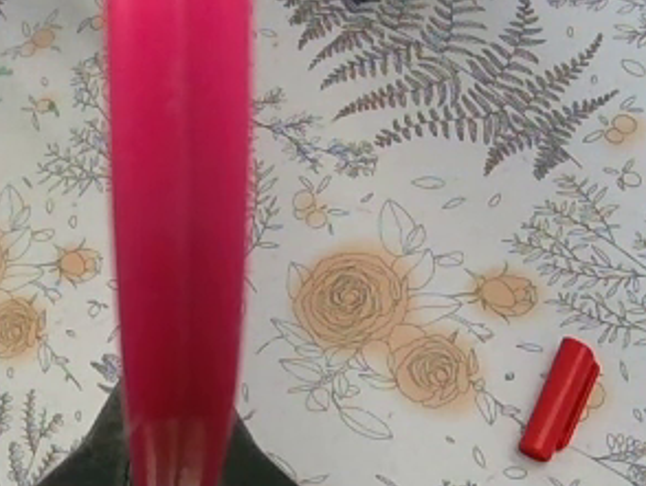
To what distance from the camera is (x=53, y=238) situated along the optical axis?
36.5 cm

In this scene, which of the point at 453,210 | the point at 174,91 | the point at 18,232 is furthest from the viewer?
the point at 18,232

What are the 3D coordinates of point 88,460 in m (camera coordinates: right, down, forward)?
(-0.028, 0.026, 0.100)

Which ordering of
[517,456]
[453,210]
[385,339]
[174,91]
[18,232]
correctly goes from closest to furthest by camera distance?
[174,91]
[517,456]
[385,339]
[453,210]
[18,232]

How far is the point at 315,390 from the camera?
0.319 m

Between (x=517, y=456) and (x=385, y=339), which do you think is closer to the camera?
(x=517, y=456)

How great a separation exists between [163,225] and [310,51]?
0.347 metres

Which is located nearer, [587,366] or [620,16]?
[587,366]

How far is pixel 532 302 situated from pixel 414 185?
0.214ft

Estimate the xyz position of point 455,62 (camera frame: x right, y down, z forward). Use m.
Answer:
(0.054, -0.075, 0.378)

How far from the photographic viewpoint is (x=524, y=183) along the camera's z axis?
1.139 feet

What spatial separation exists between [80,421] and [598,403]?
18.7 centimetres

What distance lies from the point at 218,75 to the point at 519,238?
0.295 metres

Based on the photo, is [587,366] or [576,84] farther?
[576,84]

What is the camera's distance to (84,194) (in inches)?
14.70

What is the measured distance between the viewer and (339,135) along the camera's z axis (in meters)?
0.369

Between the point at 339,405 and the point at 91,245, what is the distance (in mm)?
128

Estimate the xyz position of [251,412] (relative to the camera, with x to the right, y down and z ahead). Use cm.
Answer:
(-2.7, 6.3, 31.8)

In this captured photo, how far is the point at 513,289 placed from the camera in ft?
1.076

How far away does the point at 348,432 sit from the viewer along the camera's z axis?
311 mm

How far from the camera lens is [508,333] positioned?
32.0 centimetres

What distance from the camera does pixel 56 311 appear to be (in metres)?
0.348

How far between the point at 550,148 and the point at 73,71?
21.8 cm
